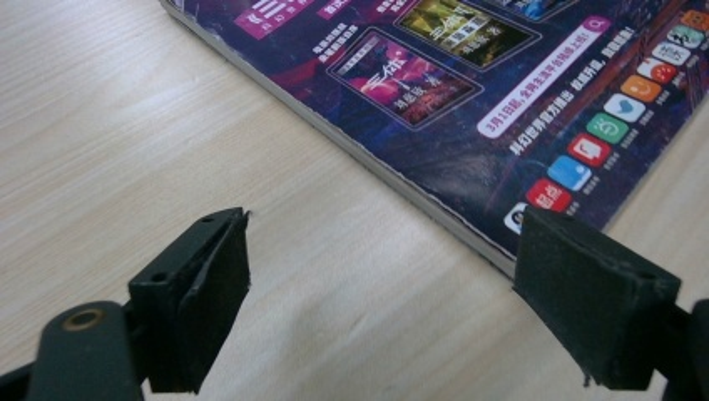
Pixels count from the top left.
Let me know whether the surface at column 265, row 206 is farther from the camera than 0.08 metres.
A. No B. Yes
B
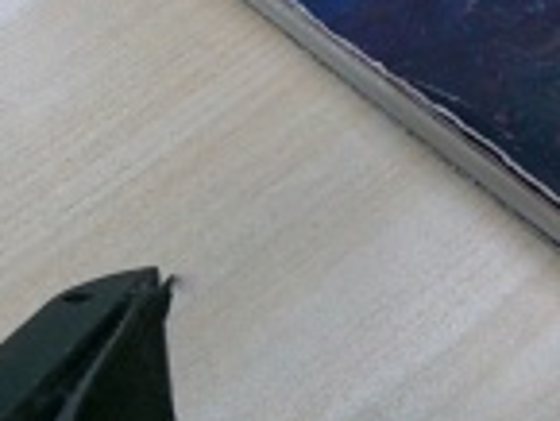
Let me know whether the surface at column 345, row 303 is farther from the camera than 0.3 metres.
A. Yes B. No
B
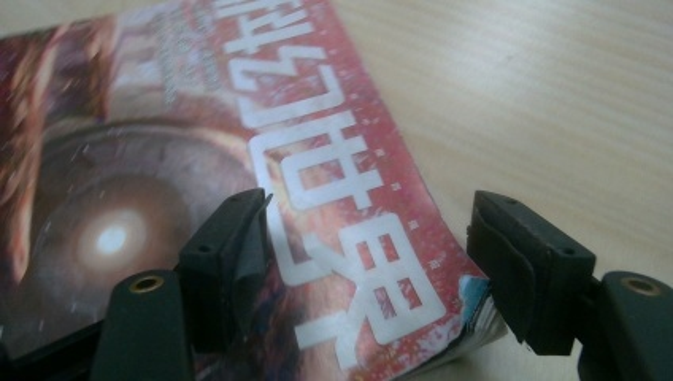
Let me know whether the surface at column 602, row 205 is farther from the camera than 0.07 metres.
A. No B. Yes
B
